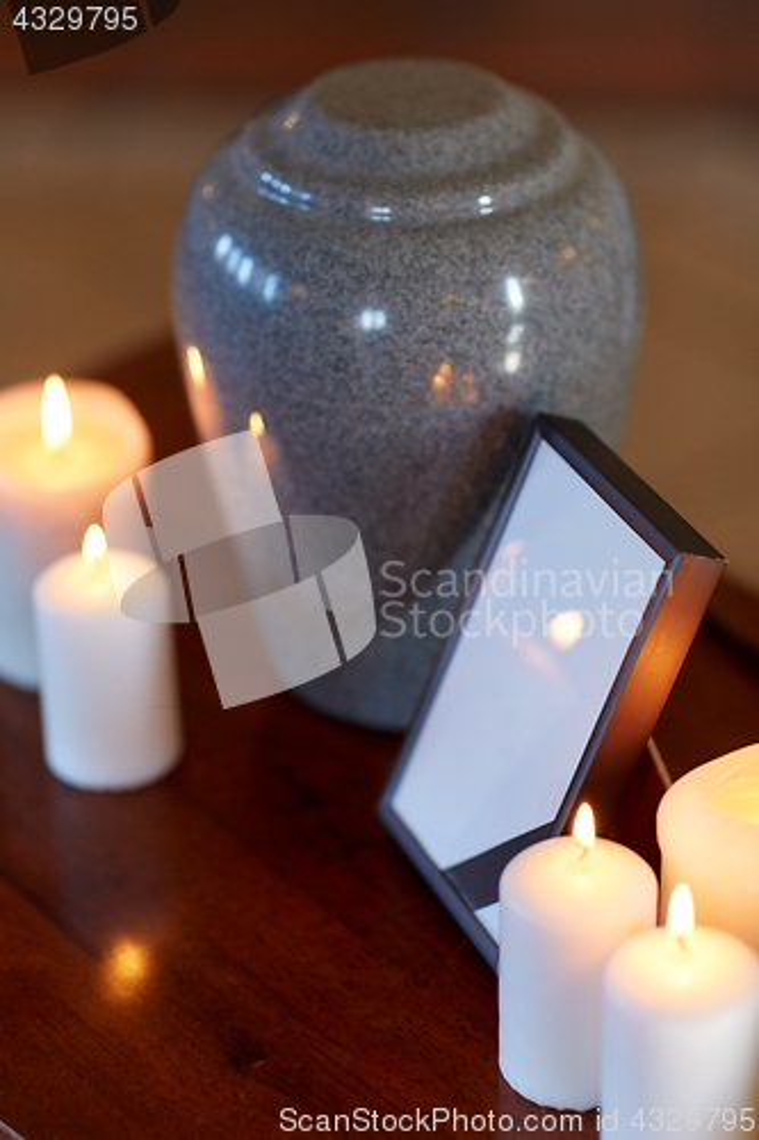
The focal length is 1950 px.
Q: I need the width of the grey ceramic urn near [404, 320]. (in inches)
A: About 6.9 inches
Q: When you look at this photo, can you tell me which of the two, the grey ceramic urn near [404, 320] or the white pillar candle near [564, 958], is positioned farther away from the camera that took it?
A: The grey ceramic urn
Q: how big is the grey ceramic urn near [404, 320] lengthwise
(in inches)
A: About 9.9 inches
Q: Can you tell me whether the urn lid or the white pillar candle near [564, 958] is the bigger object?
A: The urn lid
